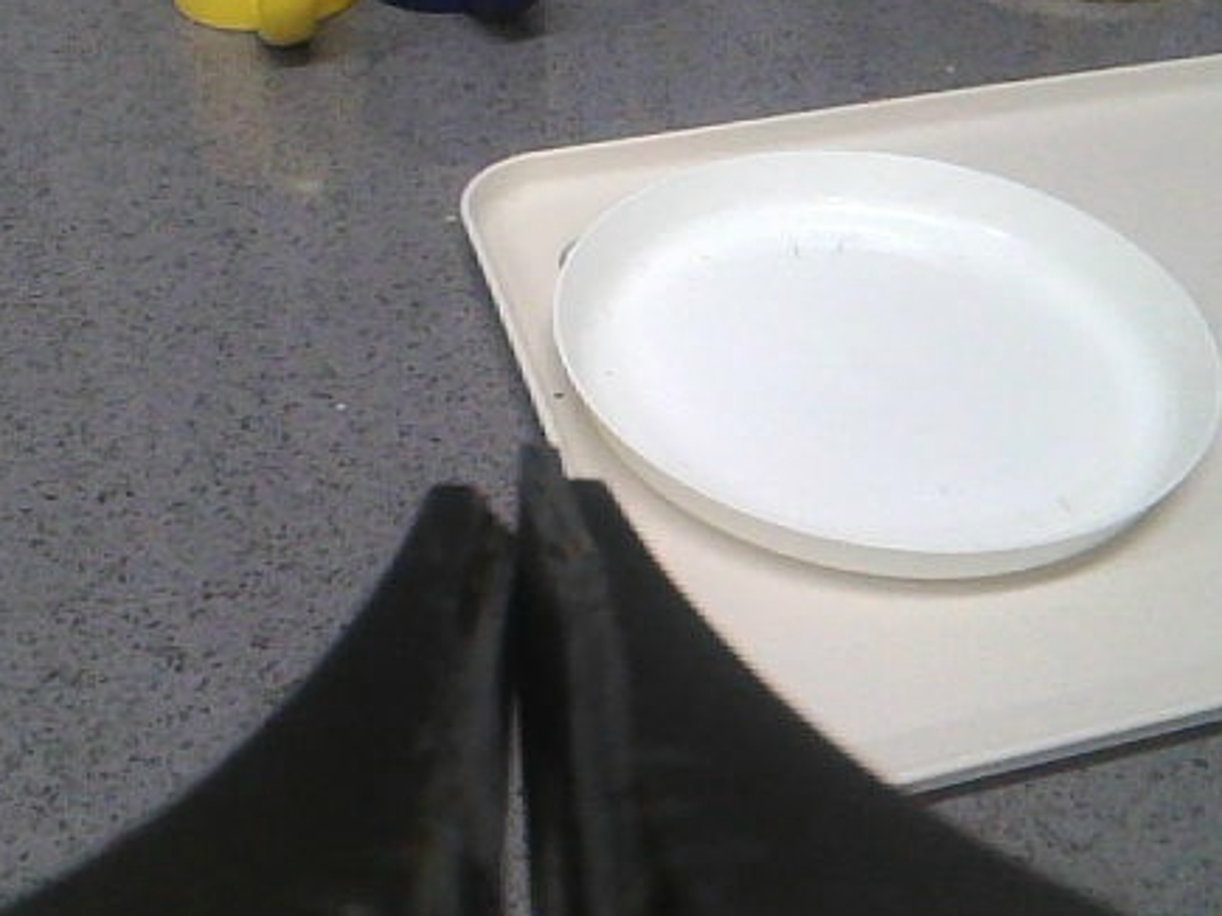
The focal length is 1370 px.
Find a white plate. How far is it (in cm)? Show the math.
Pixel: (880, 363)
Edges: (553, 309), (1218, 419)
Size in the image = √((1218 - 553)² + (419 - 309)²) = 674 px
Physical size ≈ 18.2 cm
Distance = focal length × physical size / size in the image = 1370 × 18.2 / 674 = 37.0 cm
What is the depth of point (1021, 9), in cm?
60.9
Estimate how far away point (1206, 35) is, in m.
0.584
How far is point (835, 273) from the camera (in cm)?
44.4
